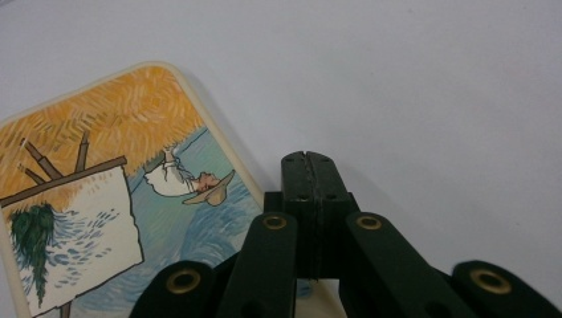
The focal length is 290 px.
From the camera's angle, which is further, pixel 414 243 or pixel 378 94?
pixel 378 94

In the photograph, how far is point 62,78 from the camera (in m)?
0.136

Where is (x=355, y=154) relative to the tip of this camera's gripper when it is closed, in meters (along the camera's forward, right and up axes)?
(0.013, 0.024, 0.008)

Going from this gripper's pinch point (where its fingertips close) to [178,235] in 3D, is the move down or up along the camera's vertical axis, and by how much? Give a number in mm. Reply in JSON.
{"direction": "down", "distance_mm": 18}

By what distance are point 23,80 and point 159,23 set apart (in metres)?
0.070

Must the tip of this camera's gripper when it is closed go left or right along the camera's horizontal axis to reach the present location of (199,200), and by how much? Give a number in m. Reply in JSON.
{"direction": "left", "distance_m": 0.038}

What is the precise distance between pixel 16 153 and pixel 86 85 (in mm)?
47

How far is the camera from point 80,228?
106 mm

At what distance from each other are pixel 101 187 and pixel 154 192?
0.058 ft

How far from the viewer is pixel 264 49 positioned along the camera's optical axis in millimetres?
150

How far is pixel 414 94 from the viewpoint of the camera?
0.140 metres

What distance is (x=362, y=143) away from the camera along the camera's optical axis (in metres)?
0.127

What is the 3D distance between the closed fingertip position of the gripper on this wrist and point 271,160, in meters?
0.017

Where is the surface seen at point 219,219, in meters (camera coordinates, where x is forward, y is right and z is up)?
(0.093, -0.020, -0.020)

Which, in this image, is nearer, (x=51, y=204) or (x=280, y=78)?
(x=51, y=204)

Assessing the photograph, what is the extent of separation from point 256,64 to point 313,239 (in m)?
0.100

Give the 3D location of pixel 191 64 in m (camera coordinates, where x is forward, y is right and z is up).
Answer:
(0.143, -0.044, 0.047)

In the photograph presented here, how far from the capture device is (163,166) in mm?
115

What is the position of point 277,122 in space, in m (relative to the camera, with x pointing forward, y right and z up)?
(0.130, -0.001, 0.016)

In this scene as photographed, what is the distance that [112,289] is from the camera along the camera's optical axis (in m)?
0.084

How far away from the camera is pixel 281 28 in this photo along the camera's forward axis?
0.157m

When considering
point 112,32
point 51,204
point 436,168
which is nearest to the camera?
point 51,204

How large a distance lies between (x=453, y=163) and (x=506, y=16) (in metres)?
0.112

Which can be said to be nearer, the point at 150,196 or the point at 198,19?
the point at 150,196

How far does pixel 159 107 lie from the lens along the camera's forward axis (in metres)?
0.129

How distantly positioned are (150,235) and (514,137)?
15.9cm

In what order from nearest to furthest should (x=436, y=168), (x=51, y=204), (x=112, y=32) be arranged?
1. (x=51, y=204)
2. (x=436, y=168)
3. (x=112, y=32)
